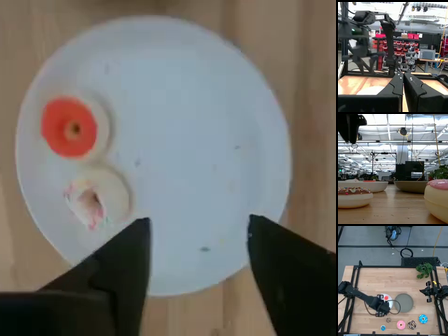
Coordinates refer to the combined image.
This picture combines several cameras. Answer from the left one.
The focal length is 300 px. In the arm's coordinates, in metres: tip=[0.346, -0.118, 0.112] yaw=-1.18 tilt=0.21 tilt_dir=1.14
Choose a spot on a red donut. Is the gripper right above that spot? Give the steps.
Red donut: at (70, 126)
Spot straight below the gripper: (205, 168)
Offset right in the picture ≈ -0.096 m
Offset up in the picture ≈ 0.030 m
Picture right, in the arm's axes = (cos(yaw), sin(yaw)) = (cos(-1.18), sin(-1.18)) = (0.381, -0.925)
Picture up, in the arm's axes = (-sin(yaw), cos(yaw)) = (0.925, 0.381)
Move = offset right × picture right + offset up × picture up = -0.096 × (0.381, -0.925) + 0.030 × (0.925, 0.381) = (-0.009, 0.100) m
New position = tip + move = (0.346, -0.118) + (-0.009, 0.100) = (0.337, -0.018) m
Distance to move = √((-0.009)² + 0.100²) = 0.100 m
Lined up (within 0.02 m)? 0.100 ≥ 0.02, so no
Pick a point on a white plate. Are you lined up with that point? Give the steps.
White plate: at (242, 140)
Spot straight below the gripper: (205, 168)
Offset right in the picture ≈ 0.025 m
Offset up in the picture ≈ 0.020 m
Picture right, in the arm's axes = (cos(yaw), sin(yaw)) = (cos(-1.18), sin(-1.18)) = (0.381, -0.925)
Picture up, in the arm's axes = (-sin(yaw), cos(yaw)) = (0.925, 0.381)
Move = offset right × picture right + offset up × picture up = 0.025 × (0.381, -0.925) + 0.020 × (0.925, 0.381) = (0.028, -0.016) m
New position = tip + move = (0.346, -0.118) + (0.028, -0.016) = (0.374, -0.134) m
Distance to move = √(0.028² + (-0.016)²) = 0.032 m
Lined up (within 0.02 m)? 0.032 ≥ 0.02, so no
